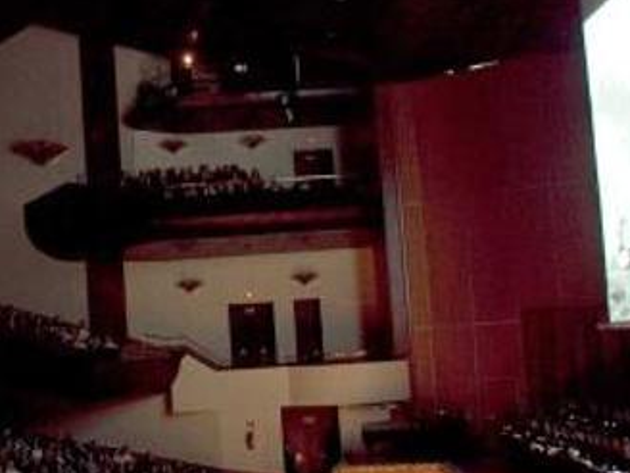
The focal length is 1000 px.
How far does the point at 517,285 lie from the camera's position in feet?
50.9

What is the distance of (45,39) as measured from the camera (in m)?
19.2

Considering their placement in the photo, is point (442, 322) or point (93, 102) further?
point (93, 102)

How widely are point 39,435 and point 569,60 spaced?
32.3ft

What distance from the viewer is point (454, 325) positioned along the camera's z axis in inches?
624

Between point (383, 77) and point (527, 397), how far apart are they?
5.34m

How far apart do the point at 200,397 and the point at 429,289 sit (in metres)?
4.18

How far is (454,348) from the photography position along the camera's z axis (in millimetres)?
15824

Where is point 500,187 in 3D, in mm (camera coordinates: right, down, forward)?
(2626, -690, 15622)

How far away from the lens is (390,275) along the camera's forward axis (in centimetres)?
1728

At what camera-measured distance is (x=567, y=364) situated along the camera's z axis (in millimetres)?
14704

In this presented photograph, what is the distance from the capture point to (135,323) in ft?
60.6

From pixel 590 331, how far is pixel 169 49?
9330mm

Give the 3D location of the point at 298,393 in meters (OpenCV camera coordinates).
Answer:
(-0.29, 2.67, 17.16)

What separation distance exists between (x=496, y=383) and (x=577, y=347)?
4.66 ft

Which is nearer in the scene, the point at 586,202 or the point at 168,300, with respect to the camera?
the point at 586,202

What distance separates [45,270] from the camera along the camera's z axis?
18476 millimetres

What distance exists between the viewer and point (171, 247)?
18.6 m

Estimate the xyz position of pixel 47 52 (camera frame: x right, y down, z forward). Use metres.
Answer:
(-5.17, -3.59, 19.08)

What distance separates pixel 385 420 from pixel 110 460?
5.07 m
